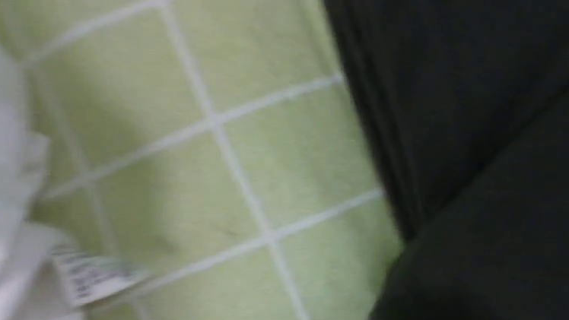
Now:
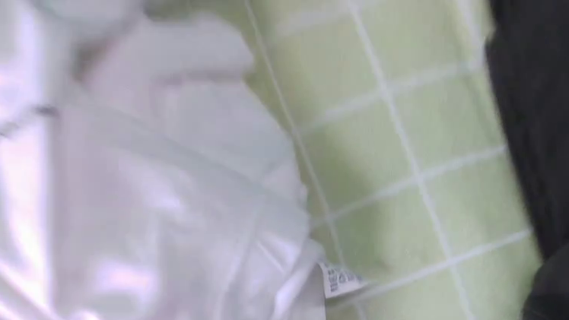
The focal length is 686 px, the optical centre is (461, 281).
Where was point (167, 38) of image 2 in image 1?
out of view
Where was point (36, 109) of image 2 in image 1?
out of view
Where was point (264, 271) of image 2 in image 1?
out of view
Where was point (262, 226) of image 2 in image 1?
out of view
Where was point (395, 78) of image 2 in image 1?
out of view
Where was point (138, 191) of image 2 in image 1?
out of view
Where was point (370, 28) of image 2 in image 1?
out of view
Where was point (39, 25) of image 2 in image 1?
out of view
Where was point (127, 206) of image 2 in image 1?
out of view
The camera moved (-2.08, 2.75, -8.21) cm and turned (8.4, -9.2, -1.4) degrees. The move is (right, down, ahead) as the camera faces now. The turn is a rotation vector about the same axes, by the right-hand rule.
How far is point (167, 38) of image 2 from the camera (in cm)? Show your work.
In image 1: out of view, so can't triangulate
Estimated depth: about 28.0 cm
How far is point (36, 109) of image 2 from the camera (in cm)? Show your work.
In image 1: out of view, so can't triangulate
Estimated depth: about 22.1 cm
